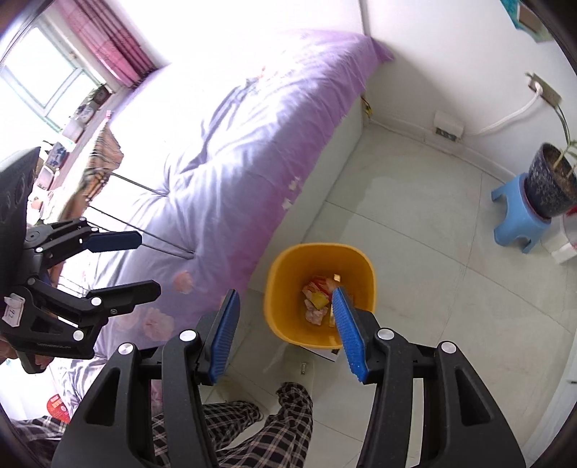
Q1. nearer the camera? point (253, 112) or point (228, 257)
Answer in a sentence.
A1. Between point (253, 112) and point (228, 257), the one that comes first in depth is point (228, 257).

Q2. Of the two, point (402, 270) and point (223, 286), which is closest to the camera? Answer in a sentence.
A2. Between point (402, 270) and point (223, 286), the one more in the foreground is point (223, 286).

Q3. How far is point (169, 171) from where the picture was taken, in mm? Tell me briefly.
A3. Point (169, 171) appears at a camera distance of 566 millimetres.

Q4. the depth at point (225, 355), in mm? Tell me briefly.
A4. The scene depth at point (225, 355) is 84 millimetres.

